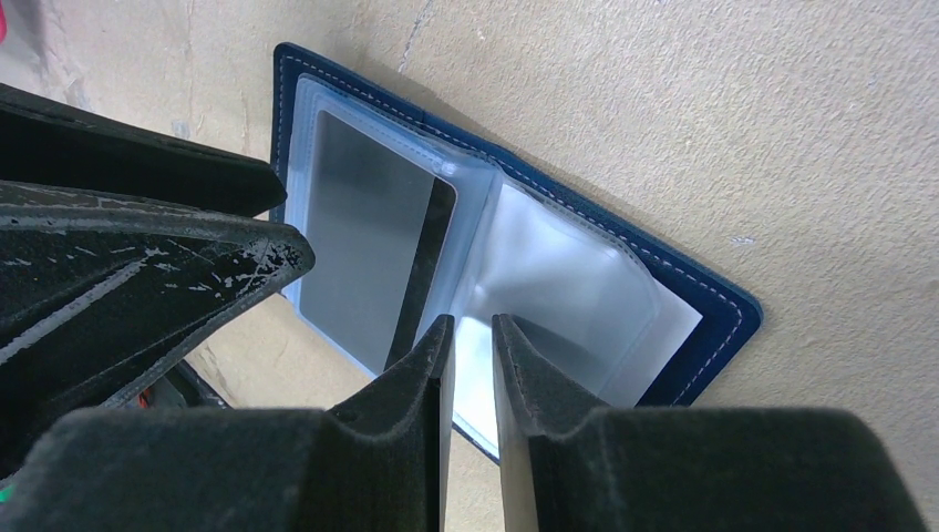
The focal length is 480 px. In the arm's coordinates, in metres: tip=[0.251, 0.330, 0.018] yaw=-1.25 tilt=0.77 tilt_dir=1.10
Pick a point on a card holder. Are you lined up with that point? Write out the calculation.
Card holder: at (444, 229)
Where the gripper would land, going straight down: (475, 321)
Error right in the image: about -0.004 m
Error up in the image: about 0.032 m
Image right, in the arm's axes = (cos(yaw), sin(yaw)) = (cos(-1.25), sin(-1.25)) = (0.315, -0.949)
Image up, in the arm's axes = (-sin(yaw), cos(yaw)) = (0.949, 0.315)
Move = error right * image right + error up * image up = -0.004 * (0.315, -0.949) + 0.032 * (0.949, 0.315) = (0.029, 0.014) m
Target = tip + move = (0.251, 0.330) + (0.029, 0.014) = (0.280, 0.344) m
Length of the move = sqrt(0.029^2 + 0.014^2) = 0.032 m
Lined up (within 0.02 m)? 0.032 >= 0.02, so no
